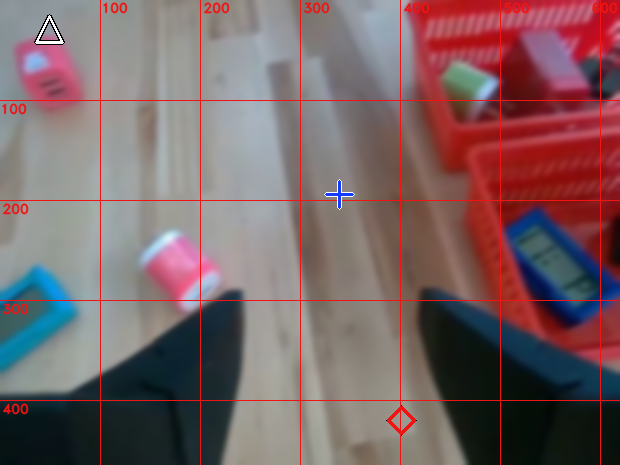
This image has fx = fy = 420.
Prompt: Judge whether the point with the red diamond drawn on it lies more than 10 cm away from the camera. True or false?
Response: true

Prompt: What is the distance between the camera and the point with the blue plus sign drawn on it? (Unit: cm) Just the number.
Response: 28

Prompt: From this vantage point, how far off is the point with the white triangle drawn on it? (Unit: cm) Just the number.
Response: 37

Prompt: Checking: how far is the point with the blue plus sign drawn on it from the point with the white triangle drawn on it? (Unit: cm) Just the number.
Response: 31

